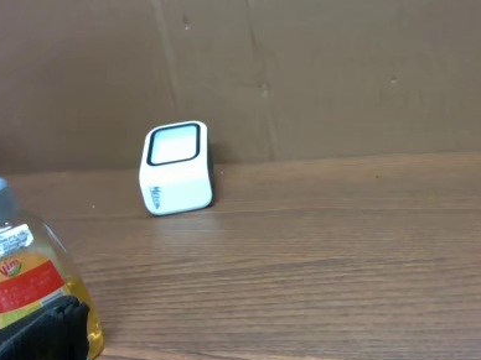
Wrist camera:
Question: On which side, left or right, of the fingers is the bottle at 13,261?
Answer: left

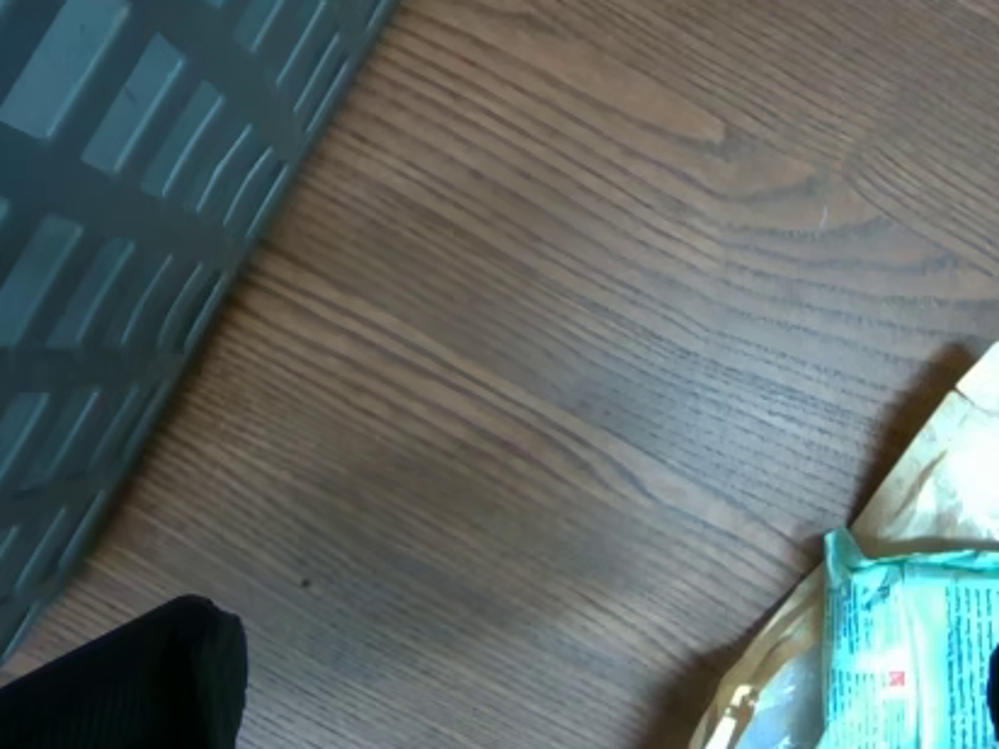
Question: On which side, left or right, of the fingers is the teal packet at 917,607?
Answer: right

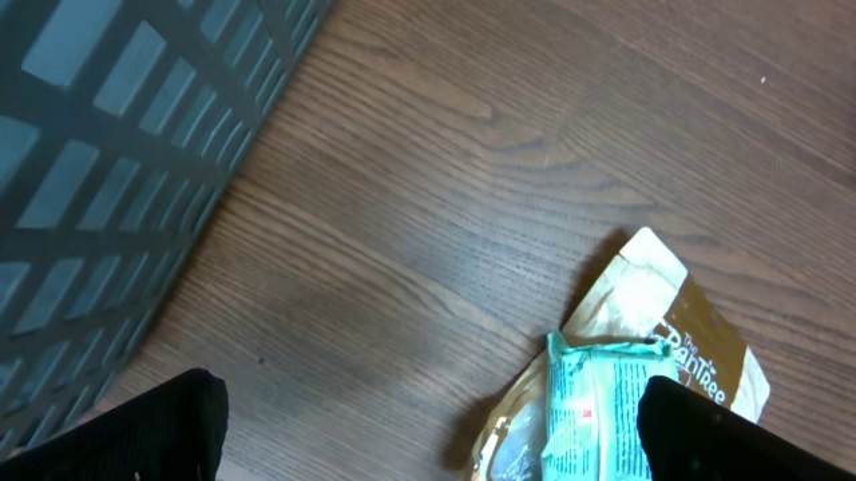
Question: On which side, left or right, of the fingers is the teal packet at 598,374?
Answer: right

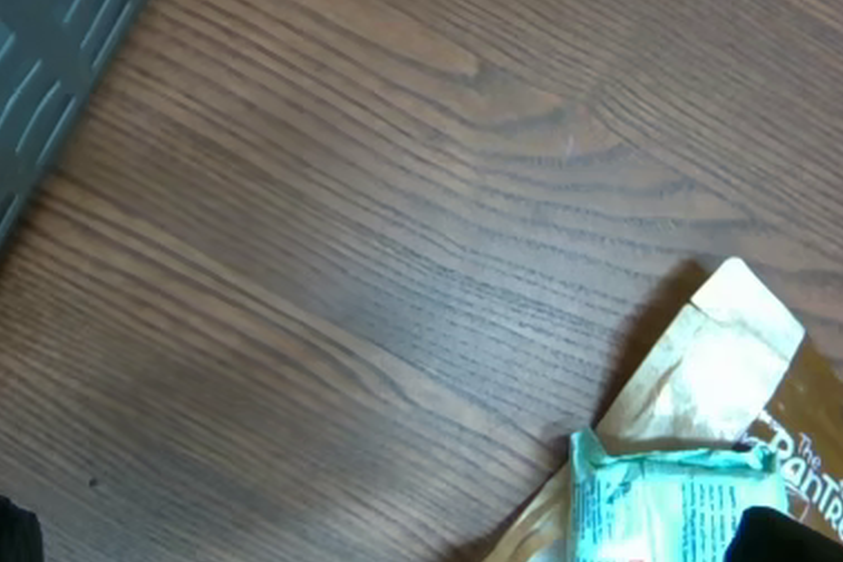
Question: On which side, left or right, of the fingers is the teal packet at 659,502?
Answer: right

